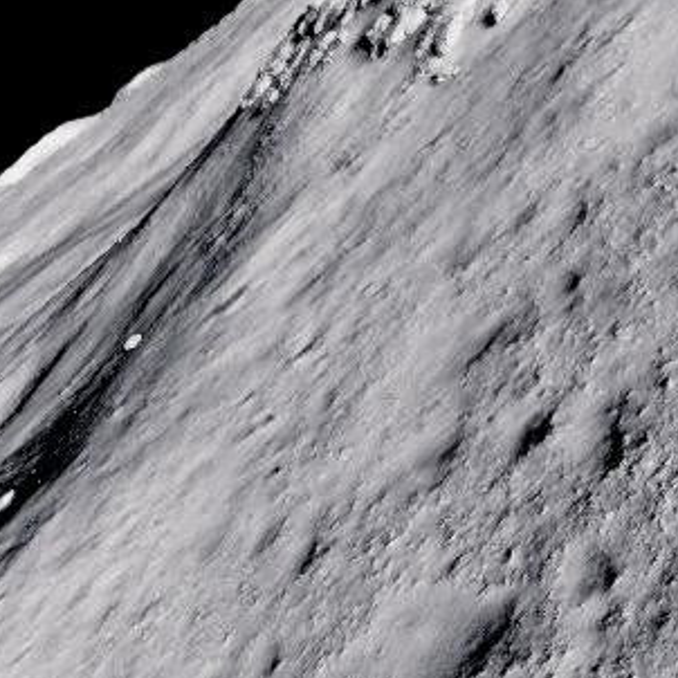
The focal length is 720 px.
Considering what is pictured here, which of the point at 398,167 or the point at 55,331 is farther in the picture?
the point at 55,331

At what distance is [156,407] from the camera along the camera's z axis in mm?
15261

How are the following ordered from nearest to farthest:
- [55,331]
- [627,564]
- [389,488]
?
[627,564]
[389,488]
[55,331]

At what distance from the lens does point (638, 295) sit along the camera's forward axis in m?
7.98

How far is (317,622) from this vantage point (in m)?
8.03

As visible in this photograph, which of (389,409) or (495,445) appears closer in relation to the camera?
(495,445)

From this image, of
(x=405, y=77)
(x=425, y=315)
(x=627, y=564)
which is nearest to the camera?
(x=627, y=564)

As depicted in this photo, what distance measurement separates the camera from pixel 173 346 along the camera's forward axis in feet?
55.3

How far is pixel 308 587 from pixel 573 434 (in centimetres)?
370

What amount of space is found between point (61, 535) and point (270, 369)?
5.08 m

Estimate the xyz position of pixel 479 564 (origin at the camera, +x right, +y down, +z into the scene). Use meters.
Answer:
(1.44, 2.31, 7.01)

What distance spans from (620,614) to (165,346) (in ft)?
44.4

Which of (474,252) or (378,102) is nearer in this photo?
(474,252)

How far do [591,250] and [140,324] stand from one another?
15.4m

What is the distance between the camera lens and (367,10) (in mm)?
22692

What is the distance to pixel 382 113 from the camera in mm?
17719

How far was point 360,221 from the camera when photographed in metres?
14.8

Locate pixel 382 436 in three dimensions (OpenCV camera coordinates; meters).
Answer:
(0.62, 1.34, 9.59)

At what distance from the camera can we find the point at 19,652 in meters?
11.9

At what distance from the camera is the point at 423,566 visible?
24.6ft

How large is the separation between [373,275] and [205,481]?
456cm

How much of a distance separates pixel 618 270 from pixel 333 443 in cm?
455

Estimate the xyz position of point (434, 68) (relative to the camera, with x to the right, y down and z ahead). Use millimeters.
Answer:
(2282, -6134, 17023)
